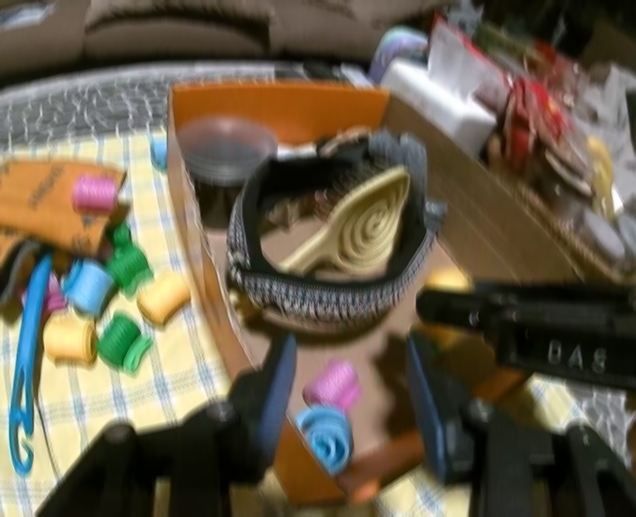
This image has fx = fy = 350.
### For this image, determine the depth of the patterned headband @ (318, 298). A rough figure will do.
That's 0.19 metres.

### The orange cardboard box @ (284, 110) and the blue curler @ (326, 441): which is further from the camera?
Farther: the orange cardboard box

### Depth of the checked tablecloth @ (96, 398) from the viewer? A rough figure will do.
About 0.17 metres.

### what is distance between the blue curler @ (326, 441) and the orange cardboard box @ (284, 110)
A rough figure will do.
0.28 metres

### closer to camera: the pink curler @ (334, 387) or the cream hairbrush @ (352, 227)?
the pink curler

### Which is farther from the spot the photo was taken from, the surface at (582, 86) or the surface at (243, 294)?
The surface at (582, 86) lies farther out.

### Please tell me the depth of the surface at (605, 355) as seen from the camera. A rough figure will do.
It's roughly 0.07 metres from the lens.

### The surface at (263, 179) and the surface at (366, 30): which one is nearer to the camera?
The surface at (263, 179) is nearer the lens.

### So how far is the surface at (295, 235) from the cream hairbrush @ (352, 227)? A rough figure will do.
Close to 0.06 metres.

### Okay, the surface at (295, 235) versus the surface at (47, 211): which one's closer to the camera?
The surface at (47, 211) is in front.

